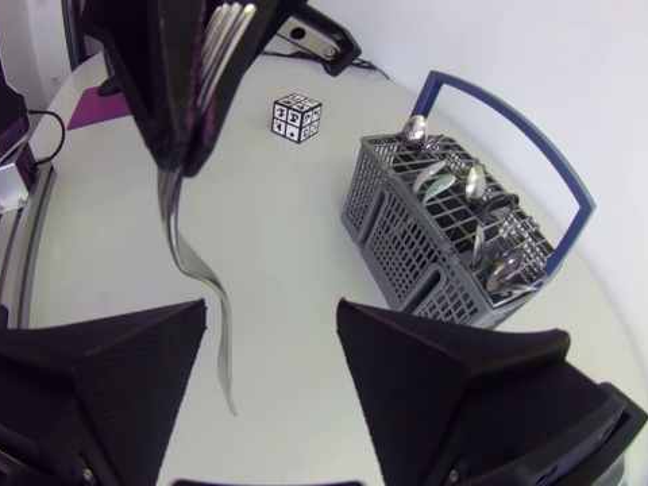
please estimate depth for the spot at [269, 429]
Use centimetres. around 21.9 cm
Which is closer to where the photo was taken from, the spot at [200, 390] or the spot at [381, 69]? the spot at [200, 390]
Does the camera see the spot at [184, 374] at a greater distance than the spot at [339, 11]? no
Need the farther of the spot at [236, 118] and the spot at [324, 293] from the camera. the spot at [236, 118]
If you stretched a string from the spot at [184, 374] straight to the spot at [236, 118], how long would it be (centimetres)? around 52.7 cm
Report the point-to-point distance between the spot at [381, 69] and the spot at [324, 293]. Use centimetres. around 85.8 cm
